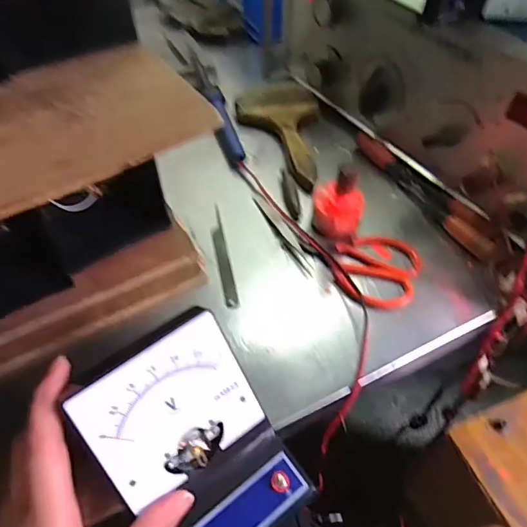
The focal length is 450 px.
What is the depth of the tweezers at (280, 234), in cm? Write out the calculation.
Edges: (252, 197), (312, 274)
True size parallel to the image plane ≈ 9.5 cm
Size in the image = √((312 - 252)² + (274 - 197)²) = 98 px
Distance from the camera = focal length × true size / size in the image = 450 × 9.5 / 98 = 43.6 cm
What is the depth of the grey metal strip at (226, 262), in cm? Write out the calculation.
Edges: (215, 204), (236, 308)
True size parallel to the image plane ≈ 9.9 cm
Size in the image = √((236 - 215)² + (308 - 204)²) = 106 px
Distance from the camera = focal length × true size / size in the image = 450 × 9.9 / 106 = 42.0 cm
